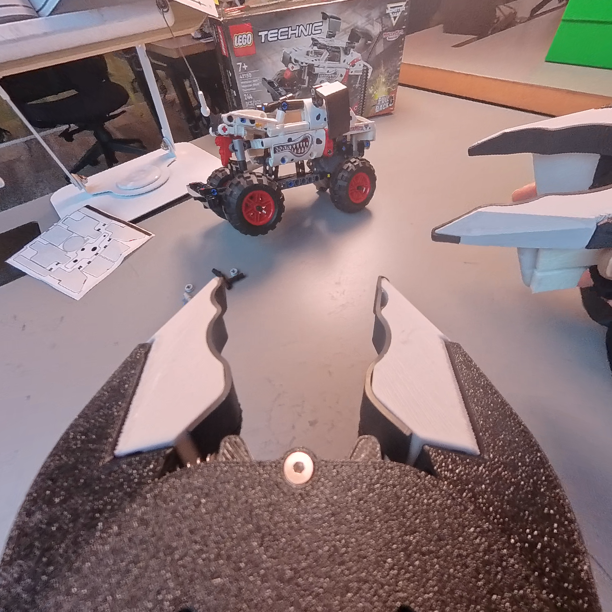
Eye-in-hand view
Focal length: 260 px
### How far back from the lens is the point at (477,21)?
Roughly 61.3 centimetres.

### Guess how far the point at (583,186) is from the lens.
Roughly 16.7 centimetres.

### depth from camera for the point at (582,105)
Roughly 37.4 centimetres.

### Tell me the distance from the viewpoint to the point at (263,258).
Roughly 27.0 centimetres.

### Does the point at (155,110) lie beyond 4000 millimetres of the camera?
No.

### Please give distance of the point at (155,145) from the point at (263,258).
Roughly 253.8 centimetres.

